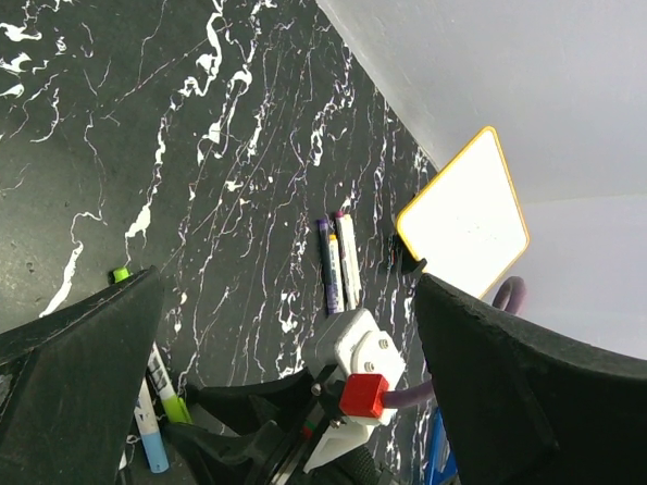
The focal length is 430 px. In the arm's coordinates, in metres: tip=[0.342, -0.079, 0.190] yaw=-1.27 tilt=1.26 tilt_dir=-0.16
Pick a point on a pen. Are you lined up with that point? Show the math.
Pen: at (332, 291)
Where the gripper would land if lowered straight down: (50, 283)
Offset right in the image ≈ 0.303 m
Offset up in the image ≈ -0.005 m
Image right, in the arm's axes = (cos(yaw), sin(yaw)) = (cos(-1.27), sin(-1.27)) = (0.296, -0.955)
Image up, in the arm's axes = (-sin(yaw), cos(yaw)) = (0.955, 0.296)
Move = offset right × image right + offset up × image up = 0.303 × (0.296, -0.955) + (-0.005) × (0.955, 0.296) = (0.085, -0.291) m
Goal = tip + move = (0.342, -0.079) + (0.085, -0.291) = (0.427, -0.370) m
Distance to move = √(0.085² + (-0.291)²) = 0.303 m
Lined up (within 0.02 m)? 0.303 ≥ 0.02, so no
